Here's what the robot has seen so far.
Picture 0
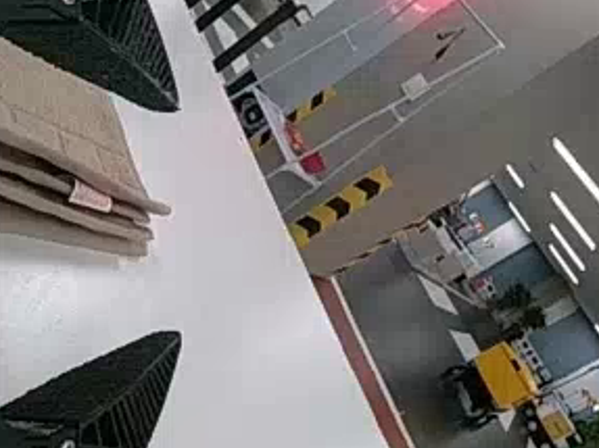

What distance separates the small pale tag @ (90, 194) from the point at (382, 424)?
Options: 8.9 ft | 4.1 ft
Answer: 8.9 ft
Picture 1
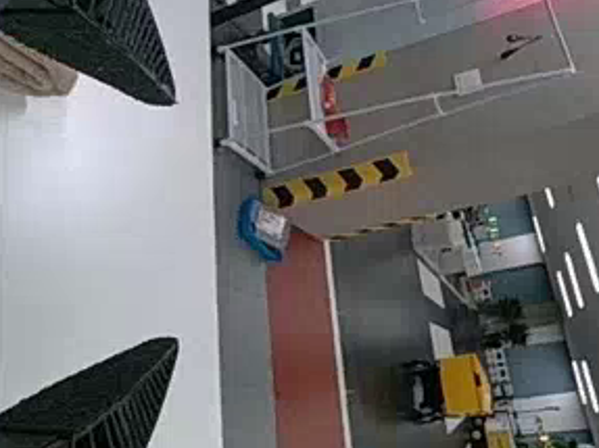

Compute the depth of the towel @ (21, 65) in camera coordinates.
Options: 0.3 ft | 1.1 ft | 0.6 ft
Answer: 1.1 ft
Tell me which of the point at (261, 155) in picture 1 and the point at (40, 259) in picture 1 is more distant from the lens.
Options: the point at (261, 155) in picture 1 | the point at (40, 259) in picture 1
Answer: the point at (261, 155) in picture 1
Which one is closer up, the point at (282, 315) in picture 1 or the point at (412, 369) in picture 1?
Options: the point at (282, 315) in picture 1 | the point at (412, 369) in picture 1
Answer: the point at (282, 315) in picture 1
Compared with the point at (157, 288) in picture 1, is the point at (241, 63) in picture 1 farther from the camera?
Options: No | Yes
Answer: Yes
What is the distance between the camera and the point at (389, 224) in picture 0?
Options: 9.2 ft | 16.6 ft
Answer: 9.2 ft
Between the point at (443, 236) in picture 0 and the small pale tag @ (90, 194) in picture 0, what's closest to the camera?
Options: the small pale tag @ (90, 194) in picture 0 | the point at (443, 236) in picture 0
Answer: the small pale tag @ (90, 194) in picture 0
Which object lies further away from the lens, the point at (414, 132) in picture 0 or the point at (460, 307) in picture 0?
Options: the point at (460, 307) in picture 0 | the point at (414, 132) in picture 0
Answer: the point at (460, 307) in picture 0
